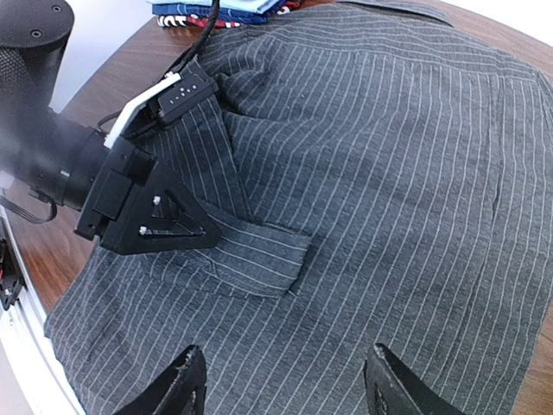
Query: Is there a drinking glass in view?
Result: No, there is no drinking glass in view.
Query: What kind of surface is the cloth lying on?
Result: A brown wooden-looking surface
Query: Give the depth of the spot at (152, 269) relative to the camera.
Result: 25.6 cm
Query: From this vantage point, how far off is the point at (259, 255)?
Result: 23.8 cm
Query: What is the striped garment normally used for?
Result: It is normally worn as clothing.
